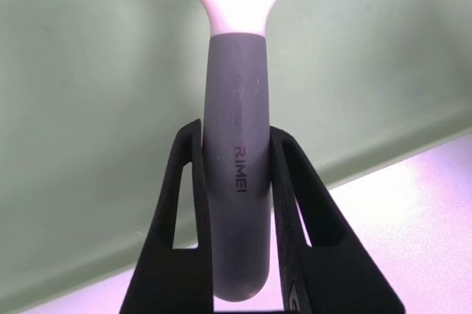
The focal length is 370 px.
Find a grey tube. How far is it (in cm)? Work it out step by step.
Pixel: (237, 95)
Opposite edges: (234, 33), (238, 301)
Size in pixels = sqrt((238 - 234)^2 + (301 - 33)^2) = 268 px
Real size ≈ 9.1 cm
Depth = focal length * real size / size in pixels = 370 * 9.1 / 268 = 12.6 cm
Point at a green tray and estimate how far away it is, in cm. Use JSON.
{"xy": [26, 46], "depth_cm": 17.5}
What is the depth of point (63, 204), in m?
0.19
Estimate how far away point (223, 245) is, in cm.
12.3
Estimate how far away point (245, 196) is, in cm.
12.1
